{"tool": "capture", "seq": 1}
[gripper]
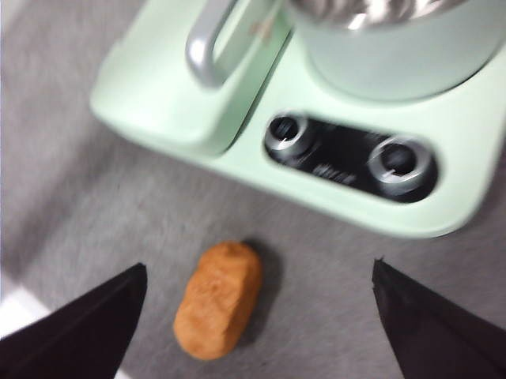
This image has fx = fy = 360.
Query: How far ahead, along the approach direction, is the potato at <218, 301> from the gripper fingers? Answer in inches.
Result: 4.7 inches.
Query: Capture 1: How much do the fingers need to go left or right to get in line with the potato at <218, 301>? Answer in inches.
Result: 1.2 inches left.
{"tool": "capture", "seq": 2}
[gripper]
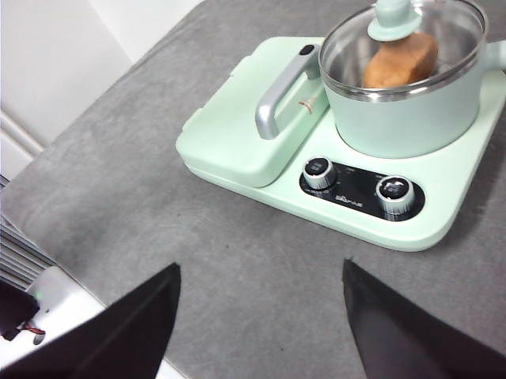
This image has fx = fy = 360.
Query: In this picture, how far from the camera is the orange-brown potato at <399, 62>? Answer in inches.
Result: 13.7 inches.
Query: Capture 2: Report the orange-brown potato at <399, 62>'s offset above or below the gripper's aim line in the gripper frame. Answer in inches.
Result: 2.4 inches up.
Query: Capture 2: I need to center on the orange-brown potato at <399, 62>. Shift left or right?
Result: Right.
